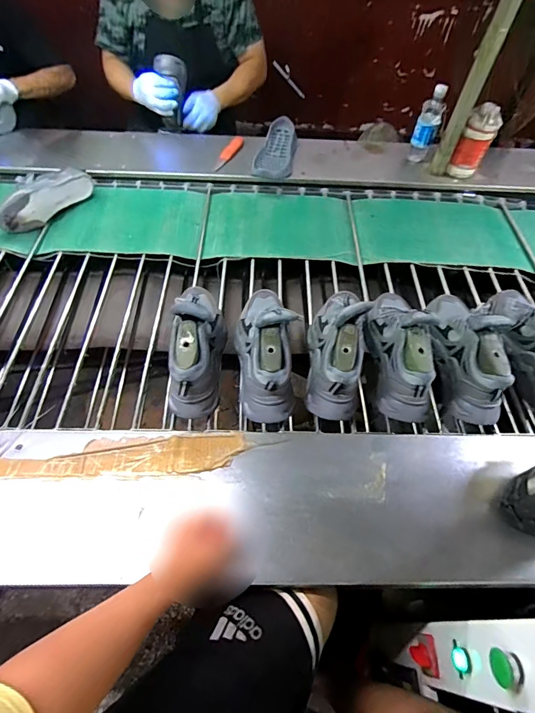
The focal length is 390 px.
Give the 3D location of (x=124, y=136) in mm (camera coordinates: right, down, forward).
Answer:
(-458, -703, 1243)

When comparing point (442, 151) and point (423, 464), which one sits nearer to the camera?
point (423, 464)

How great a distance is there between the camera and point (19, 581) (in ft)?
1.868

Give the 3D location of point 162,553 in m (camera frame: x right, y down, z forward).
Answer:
(-0.151, 0.282, 0.559)

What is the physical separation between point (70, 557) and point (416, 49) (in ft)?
8.615

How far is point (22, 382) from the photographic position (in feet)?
3.799

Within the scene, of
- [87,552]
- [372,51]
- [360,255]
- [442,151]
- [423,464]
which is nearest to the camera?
[87,552]

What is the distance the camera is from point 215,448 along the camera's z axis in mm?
682

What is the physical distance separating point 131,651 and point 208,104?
1.431 meters

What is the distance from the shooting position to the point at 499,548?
637 mm

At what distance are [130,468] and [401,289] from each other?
76.0 centimetres

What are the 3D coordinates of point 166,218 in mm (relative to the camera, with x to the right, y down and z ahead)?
(-278, -382, 1076)

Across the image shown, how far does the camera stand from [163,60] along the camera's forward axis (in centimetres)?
119.0

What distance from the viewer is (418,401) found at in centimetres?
72.9

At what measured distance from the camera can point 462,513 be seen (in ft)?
2.106

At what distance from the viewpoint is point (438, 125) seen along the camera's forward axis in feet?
3.775

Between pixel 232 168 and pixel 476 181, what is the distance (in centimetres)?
75.5

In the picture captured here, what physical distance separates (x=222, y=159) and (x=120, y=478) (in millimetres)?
1001

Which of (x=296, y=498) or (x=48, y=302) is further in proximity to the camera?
(x=48, y=302)

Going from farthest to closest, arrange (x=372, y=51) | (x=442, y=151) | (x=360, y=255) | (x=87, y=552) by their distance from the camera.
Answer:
(x=372, y=51), (x=442, y=151), (x=360, y=255), (x=87, y=552)

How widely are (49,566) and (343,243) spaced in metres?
0.947

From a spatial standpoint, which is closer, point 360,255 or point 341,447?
point 341,447

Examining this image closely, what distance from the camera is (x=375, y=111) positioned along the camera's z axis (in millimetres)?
2260
